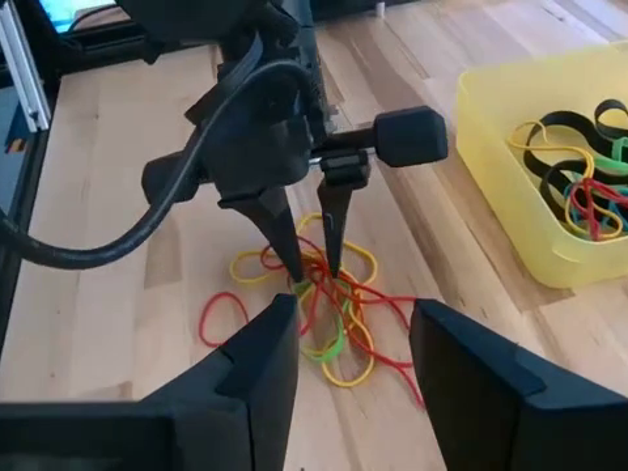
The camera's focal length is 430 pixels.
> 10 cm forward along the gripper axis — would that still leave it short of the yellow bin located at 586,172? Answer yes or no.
yes
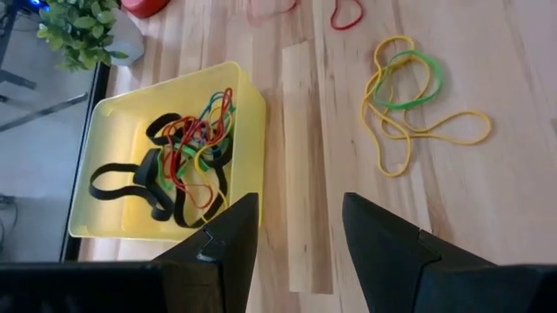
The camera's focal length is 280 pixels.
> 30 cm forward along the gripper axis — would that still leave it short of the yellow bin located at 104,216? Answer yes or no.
no
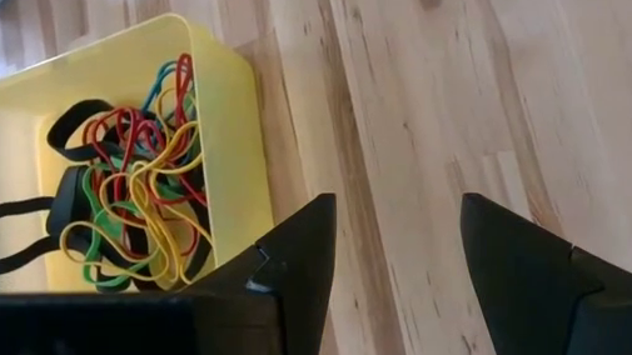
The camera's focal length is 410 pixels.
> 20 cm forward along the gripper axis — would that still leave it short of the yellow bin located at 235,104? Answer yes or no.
no
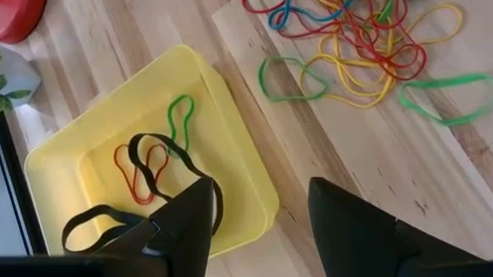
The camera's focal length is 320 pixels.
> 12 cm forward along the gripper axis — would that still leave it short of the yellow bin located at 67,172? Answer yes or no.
yes
